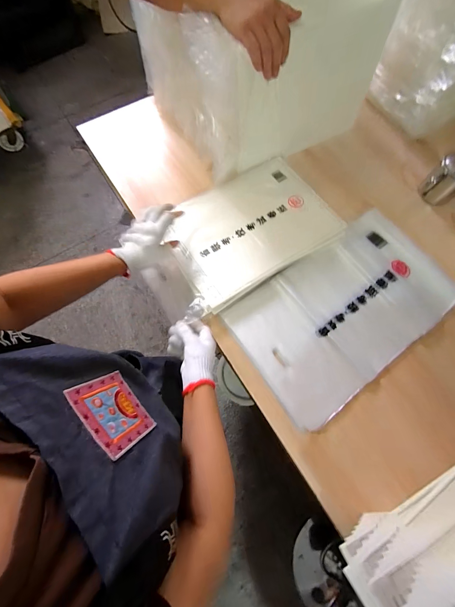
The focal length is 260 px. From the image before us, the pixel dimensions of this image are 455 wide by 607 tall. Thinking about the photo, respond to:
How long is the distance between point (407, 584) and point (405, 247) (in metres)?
0.599

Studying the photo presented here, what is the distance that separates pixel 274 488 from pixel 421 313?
1086mm

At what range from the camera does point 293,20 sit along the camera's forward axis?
48.3 cm

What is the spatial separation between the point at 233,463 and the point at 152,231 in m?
1.138

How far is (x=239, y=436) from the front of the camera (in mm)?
1246

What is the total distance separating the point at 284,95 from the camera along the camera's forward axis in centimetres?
57.4

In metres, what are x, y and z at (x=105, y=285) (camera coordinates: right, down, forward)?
(-0.710, -0.107, 1.544)

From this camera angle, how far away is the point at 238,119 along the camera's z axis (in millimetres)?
561

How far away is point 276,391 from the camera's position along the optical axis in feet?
1.737

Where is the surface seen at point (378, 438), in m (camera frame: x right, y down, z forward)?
(0.294, 0.263, 0.514)

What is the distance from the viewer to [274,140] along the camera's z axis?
2.157ft

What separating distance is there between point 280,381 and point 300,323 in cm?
13.0

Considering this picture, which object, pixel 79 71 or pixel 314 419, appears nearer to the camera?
pixel 314 419

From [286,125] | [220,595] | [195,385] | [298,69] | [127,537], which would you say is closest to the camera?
[127,537]

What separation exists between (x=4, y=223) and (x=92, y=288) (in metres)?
1.823

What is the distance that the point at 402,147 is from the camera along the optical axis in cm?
72.5

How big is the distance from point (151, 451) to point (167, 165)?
0.712 meters

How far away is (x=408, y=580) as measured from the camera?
29.9 cm

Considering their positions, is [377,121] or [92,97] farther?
[92,97]

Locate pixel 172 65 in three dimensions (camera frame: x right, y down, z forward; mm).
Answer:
(-136, -586, 657)

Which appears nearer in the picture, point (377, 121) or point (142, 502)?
point (142, 502)

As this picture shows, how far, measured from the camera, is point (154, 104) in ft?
2.625

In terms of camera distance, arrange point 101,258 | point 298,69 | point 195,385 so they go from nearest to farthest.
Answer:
point 195,385 → point 101,258 → point 298,69
